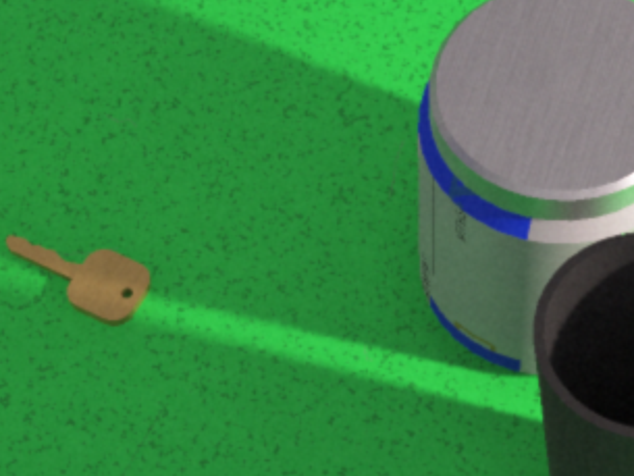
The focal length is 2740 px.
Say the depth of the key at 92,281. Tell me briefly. About 887 mm from the camera.
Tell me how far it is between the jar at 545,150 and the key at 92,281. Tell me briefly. Best guess: 176 mm.
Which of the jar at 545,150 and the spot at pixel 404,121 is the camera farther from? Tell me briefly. The farther one is the spot at pixel 404,121.
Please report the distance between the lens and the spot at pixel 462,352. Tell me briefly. Depth: 872 mm.
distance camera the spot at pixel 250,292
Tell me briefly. Close to 887 mm.
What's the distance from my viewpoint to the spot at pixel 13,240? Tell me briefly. Roughly 897 mm.
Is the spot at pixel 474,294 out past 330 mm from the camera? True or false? true
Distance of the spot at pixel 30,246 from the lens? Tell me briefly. Somewhere near 896 mm.
